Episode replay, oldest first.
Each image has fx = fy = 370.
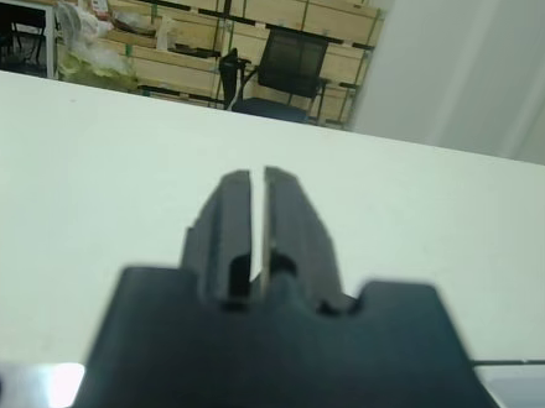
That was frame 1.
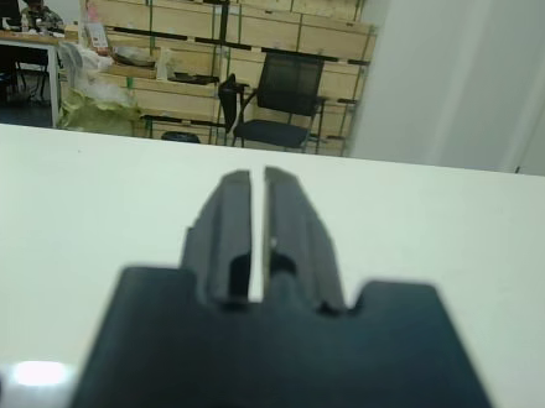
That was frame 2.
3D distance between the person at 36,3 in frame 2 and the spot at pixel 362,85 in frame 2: 2.76 meters
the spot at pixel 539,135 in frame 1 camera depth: 2.81 meters
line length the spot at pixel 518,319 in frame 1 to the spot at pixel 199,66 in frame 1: 2.60 meters
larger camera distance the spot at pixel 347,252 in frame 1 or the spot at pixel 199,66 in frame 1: the spot at pixel 199,66 in frame 1
